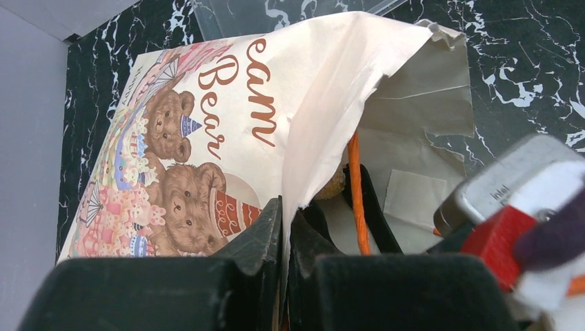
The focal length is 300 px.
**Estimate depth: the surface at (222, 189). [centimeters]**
16.3

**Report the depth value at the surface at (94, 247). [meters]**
0.212

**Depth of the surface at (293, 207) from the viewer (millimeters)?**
106

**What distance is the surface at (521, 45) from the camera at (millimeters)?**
250

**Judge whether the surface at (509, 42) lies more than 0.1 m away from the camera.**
Yes

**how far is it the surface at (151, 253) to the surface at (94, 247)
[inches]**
2.2

